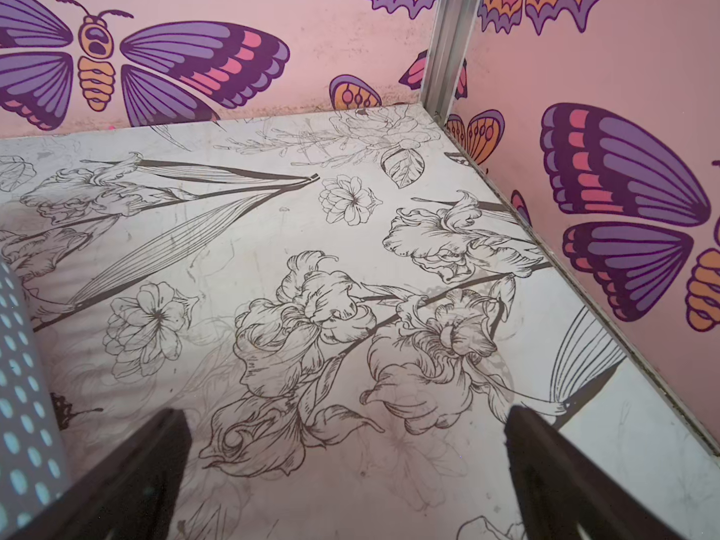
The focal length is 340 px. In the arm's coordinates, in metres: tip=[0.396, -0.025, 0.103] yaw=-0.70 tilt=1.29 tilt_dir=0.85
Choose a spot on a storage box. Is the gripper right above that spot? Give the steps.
Storage box: at (0, 333)
Going straight down, the gripper lands at: (334, 509)
Error right in the image ≈ -0.152 m
Error up in the image ≈ 0.047 m
Image right, in the arm's axes = (cos(yaw), sin(yaw)) = (cos(-0.70), sin(-0.70)) = (0.765, -0.644)
Image up, in the arm's axes = (-sin(yaw), cos(yaw)) = (0.644, 0.765)
Move = error right * image right + error up * image up = -0.152 * (0.765, -0.644) + 0.047 * (0.644, 0.765) = (-0.086, 0.134) m
New position = tip + move = (0.396, -0.025) + (-0.086, 0.134) = (0.310, 0.109) m
Length of the move = sqrt((-0.086)^2 + 0.134^2) = 0.159 m
Lined up (within 0.02 m)? 0.159 >= 0.02, so no
